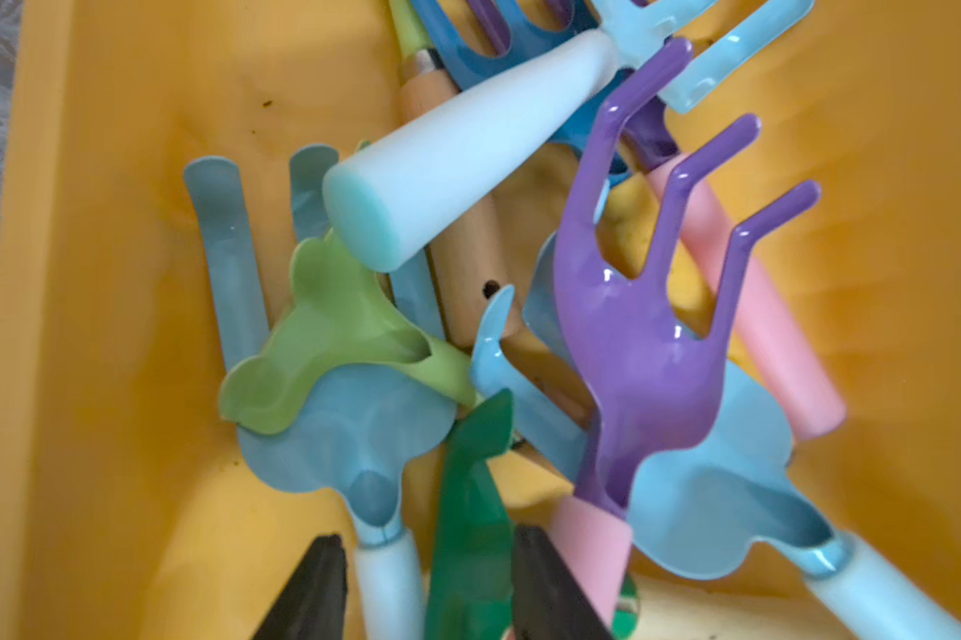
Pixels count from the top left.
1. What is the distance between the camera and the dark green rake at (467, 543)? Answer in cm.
12.4 cm
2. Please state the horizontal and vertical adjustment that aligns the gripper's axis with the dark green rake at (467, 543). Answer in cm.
1.0 cm right and 2.5 cm down
